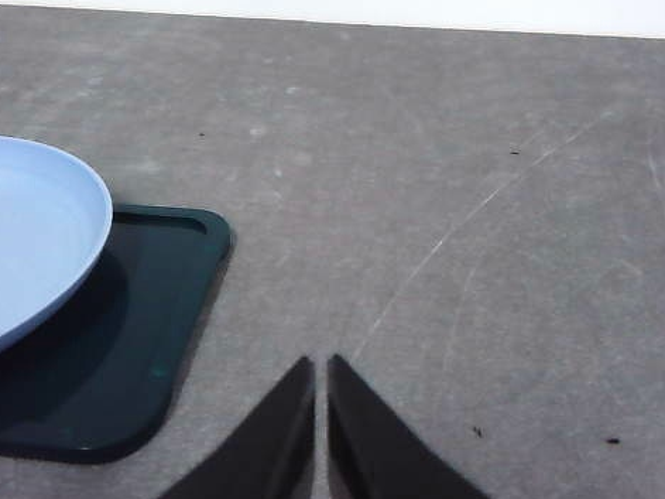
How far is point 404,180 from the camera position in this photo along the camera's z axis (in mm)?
425

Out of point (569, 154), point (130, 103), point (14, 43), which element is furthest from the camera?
point (14, 43)

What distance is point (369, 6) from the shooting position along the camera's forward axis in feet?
2.269

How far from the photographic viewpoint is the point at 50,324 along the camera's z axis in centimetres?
29.5

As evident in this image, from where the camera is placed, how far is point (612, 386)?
0.932 feet

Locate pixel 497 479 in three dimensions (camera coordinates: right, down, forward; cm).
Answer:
(6.1, 8.5, 24.4)

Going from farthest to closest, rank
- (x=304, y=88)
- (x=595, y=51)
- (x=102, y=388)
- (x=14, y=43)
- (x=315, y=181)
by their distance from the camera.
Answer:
(x=595, y=51)
(x=14, y=43)
(x=304, y=88)
(x=315, y=181)
(x=102, y=388)

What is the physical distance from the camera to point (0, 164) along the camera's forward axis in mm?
369

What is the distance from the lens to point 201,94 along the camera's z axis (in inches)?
20.78

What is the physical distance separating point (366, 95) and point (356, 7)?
0.672ft

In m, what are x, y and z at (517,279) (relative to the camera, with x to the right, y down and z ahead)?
(0.098, 0.016, 0.343)

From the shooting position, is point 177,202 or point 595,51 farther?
point 595,51

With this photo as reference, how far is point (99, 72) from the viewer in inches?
21.83

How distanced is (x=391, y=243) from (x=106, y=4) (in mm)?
528

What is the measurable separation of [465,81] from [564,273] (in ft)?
0.913

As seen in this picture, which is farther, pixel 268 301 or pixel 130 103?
pixel 130 103

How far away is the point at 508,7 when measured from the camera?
0.683m

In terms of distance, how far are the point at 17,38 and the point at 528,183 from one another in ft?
1.671

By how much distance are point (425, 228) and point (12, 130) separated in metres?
0.307

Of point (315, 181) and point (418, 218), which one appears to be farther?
point (315, 181)

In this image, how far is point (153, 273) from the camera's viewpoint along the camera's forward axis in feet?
1.073

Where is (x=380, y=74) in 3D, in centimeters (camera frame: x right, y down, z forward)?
(4.4, -16.1, 58.1)

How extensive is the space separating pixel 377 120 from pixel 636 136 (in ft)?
0.647
